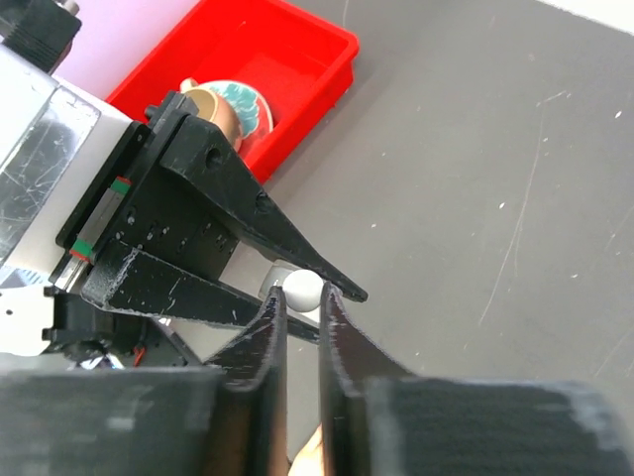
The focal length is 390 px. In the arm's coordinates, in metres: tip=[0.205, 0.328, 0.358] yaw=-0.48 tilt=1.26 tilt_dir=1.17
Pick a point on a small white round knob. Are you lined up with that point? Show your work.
Small white round knob: pixel (302, 285)
Where the gripper would land if lowered straight down: (380, 361)
Error right in the image ≈ -0.002 m
Error up in the image ≈ 0.004 m
Image right, in the arm's axes = (cos(yaw), sin(yaw)) = (cos(-0.48), sin(-0.48)) = (0.887, -0.462)
Image up, in the arm's axes = (-sin(yaw), cos(yaw)) = (0.462, 0.887)
Move = error right × image right + error up × image up = -0.002 × (0.887, -0.462) + 0.004 × (0.462, 0.887) = (0.000, 0.004) m
Goal = tip + move = (0.205, 0.328) + (0.000, 0.004) = (0.205, 0.332) m
Length of the move = √(0.000² + 0.004²) = 0.004 m
Lined up (within 0.02 m)? 0.004 < 0.02, so yes
